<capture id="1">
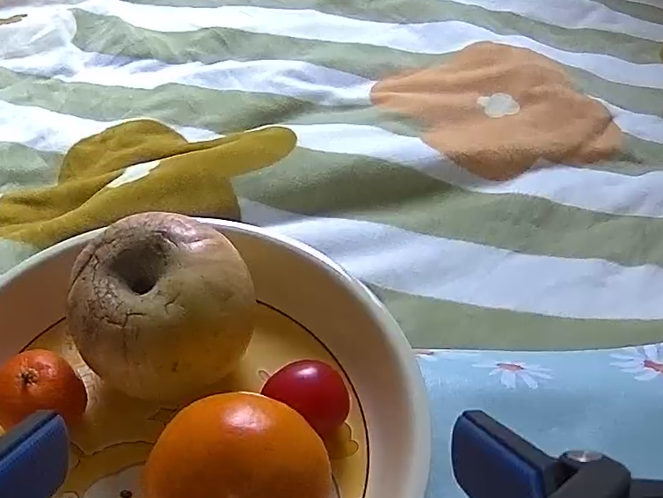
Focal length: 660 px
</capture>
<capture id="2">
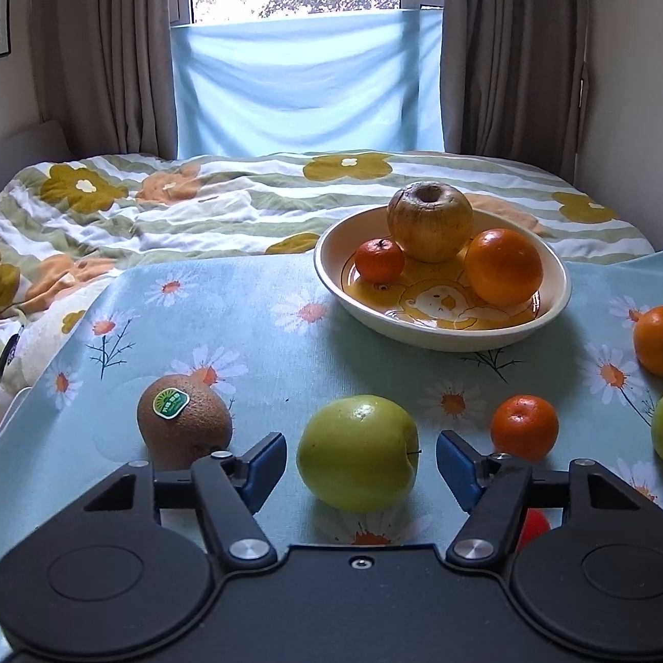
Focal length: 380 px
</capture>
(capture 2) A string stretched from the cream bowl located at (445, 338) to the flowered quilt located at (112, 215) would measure 1078 mm.
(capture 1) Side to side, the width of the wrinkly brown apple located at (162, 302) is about 69 mm.
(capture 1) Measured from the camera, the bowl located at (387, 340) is 242 mm away.
